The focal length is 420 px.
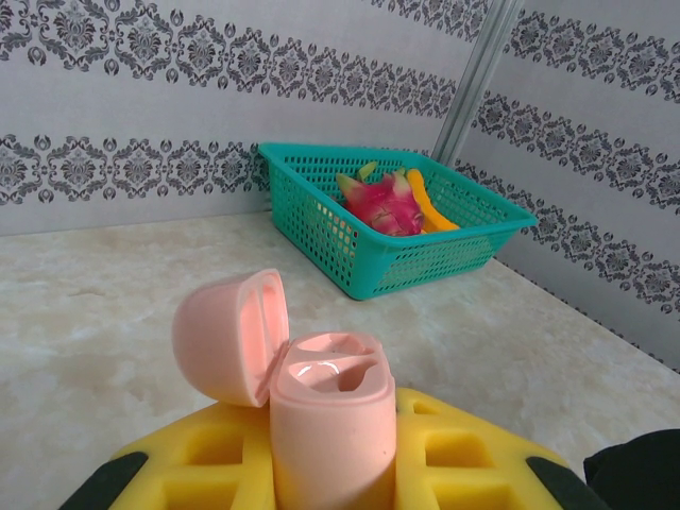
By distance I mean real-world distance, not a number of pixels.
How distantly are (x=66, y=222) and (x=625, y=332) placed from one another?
797 millimetres

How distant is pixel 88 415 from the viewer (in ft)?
0.922

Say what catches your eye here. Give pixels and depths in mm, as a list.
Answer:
- pale pink charging case (332,430): 59 mm
- teal basket (319,228): 490 mm

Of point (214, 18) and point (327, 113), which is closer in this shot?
point (214, 18)

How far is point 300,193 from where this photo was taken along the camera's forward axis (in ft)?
1.631

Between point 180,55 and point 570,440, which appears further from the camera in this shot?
point 180,55

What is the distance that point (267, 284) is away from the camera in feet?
0.288

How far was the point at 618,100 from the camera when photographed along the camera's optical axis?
621mm

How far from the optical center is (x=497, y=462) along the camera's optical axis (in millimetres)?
61

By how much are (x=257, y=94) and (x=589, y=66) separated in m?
0.515

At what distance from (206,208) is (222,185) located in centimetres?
3.8

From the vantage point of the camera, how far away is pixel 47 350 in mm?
317

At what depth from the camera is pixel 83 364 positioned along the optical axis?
1.031 ft

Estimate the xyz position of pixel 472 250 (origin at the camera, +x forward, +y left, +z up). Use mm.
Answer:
(563, -188, 11)

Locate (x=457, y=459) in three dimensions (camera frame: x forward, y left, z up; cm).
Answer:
(7.0, -2.1, -3.4)

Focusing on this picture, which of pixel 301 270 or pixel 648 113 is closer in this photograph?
pixel 301 270

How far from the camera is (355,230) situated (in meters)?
0.417
